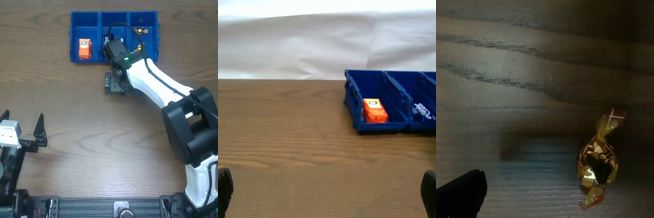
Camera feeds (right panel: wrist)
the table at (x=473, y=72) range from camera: 4 in.
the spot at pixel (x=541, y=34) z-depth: 4 in.
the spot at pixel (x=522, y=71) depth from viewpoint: 4 in.
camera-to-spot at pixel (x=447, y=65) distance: 4 in.
